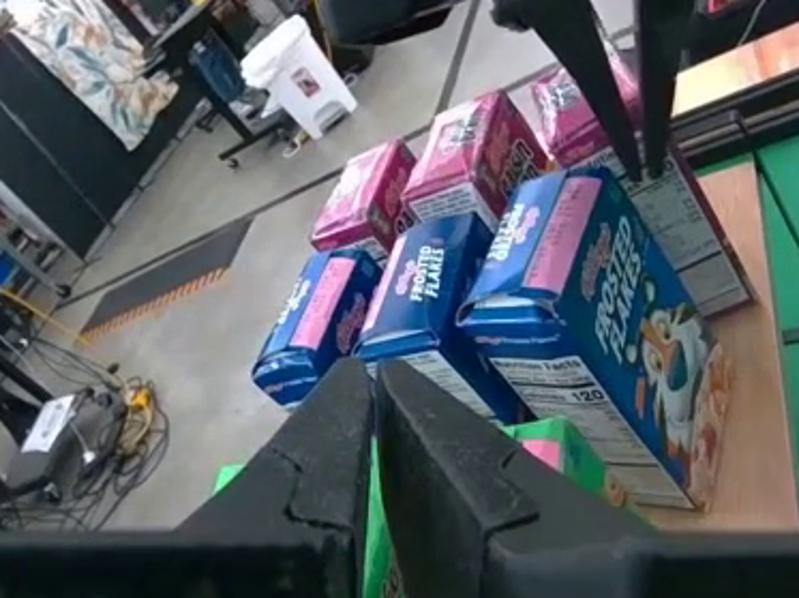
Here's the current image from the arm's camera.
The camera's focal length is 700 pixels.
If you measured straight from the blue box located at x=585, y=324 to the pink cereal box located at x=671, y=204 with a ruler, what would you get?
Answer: 9.8 centimeters.
